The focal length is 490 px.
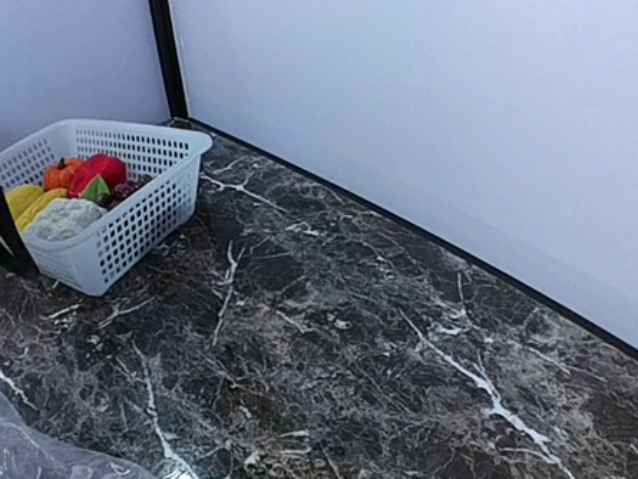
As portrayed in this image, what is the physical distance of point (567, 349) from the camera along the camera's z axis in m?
0.427

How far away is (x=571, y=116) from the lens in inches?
16.10

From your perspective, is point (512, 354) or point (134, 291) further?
point (134, 291)

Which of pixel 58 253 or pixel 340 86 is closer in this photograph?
pixel 58 253

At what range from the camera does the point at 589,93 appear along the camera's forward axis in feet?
1.260

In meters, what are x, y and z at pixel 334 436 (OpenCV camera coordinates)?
(0.014, 0.157, 0.372)

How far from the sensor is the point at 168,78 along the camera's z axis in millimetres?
956

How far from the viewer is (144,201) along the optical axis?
0.517 meters

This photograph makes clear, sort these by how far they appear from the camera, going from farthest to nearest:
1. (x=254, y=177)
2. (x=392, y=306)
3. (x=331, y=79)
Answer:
(x=254, y=177), (x=331, y=79), (x=392, y=306)

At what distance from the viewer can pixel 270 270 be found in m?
0.547

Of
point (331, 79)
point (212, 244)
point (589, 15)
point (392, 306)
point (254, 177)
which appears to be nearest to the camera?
point (589, 15)

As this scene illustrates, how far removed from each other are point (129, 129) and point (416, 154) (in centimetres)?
39.7

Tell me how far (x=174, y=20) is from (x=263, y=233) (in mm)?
554

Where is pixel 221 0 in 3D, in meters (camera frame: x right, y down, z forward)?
(-0.157, -0.397, 0.740)

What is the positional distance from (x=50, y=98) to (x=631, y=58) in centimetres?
91.1

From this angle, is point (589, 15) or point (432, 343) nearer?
point (589, 15)

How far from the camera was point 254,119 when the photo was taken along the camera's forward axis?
2.676 feet

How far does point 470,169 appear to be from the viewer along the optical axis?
525mm

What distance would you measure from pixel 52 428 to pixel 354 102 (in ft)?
1.676

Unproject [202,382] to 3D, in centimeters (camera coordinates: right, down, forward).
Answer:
(-10.4, 12.8, 42.1)

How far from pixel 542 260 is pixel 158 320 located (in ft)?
1.361

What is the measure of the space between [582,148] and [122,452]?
49.0 centimetres

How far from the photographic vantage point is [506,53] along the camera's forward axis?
432 millimetres
